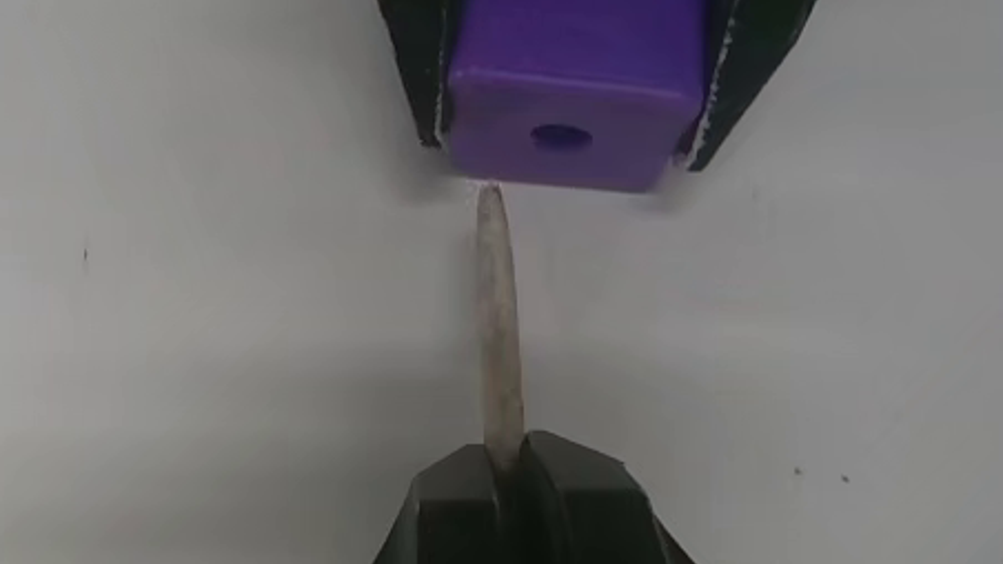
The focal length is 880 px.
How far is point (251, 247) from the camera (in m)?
0.128
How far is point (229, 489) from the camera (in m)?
0.123
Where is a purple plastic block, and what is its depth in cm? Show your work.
Location: (580, 52)
Edges: (464, 13), (705, 39)
Size in pixels = √((705 − 464)² + (39 − 13)²) = 242 px
Real size ≈ 2.7 cm
Distance from the camera = focal length × real size ÷ size in pixels = 880 × 2.7 ÷ 242 = 9.8 cm
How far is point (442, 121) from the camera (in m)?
0.108
